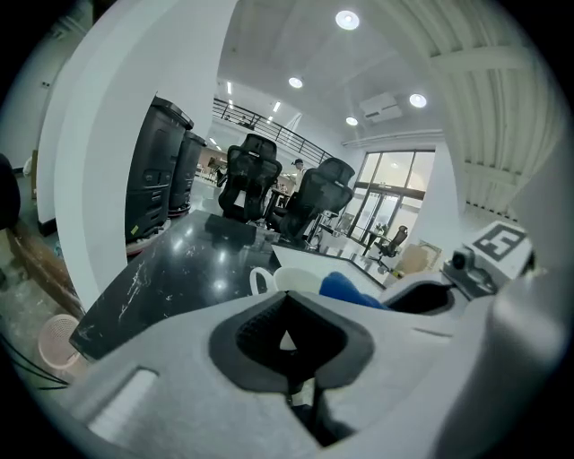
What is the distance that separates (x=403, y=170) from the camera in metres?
3.843

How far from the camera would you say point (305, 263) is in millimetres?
425

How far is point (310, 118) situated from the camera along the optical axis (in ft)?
16.070

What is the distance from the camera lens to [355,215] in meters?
5.539

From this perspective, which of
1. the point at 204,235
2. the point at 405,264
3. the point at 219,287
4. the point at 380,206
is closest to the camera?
the point at 219,287

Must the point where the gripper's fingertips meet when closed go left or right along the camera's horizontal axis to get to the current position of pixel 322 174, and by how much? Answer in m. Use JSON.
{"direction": "right", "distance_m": 0.245}

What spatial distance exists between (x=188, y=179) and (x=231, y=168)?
2.385ft

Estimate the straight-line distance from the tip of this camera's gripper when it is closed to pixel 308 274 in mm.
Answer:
67

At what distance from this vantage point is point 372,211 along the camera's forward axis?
4859 mm

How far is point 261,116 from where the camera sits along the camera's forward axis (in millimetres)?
4539

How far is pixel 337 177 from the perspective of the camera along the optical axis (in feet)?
3.134

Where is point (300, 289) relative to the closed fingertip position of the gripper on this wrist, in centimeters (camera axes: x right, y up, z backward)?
(1.0, -2.9, -6.2)

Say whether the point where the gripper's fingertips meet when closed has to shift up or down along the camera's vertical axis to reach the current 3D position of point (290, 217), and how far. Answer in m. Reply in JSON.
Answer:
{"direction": "up", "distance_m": 0.143}

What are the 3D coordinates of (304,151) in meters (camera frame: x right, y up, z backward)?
(0.744, 3.411, -5.481)

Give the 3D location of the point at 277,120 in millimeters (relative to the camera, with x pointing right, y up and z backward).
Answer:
(-439, 4730, -5016)

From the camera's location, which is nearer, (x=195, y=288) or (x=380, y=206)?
(x=195, y=288)

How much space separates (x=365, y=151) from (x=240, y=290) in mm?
7455

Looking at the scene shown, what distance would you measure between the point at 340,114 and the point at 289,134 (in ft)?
7.710

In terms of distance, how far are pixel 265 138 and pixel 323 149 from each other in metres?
5.782

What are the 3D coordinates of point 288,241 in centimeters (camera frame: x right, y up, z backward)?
(0.3, -5.4, -53.4)

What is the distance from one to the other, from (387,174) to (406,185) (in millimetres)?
984

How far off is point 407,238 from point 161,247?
483.9 centimetres

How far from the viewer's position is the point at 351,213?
5.793 meters

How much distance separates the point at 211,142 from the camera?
477.0 centimetres

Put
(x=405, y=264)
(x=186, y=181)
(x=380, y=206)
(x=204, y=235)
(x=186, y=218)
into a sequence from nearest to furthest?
(x=204, y=235) < (x=186, y=218) < (x=186, y=181) < (x=405, y=264) < (x=380, y=206)

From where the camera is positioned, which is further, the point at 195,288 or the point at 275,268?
the point at 275,268

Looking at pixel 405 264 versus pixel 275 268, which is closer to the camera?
pixel 275 268
